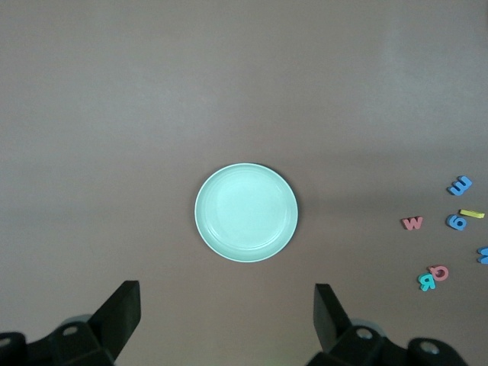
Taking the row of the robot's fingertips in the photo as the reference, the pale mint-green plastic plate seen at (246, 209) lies above it.
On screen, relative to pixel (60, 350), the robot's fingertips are higher.
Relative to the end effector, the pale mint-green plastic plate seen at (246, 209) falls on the right.
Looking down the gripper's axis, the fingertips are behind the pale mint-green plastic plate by 42.8 cm.
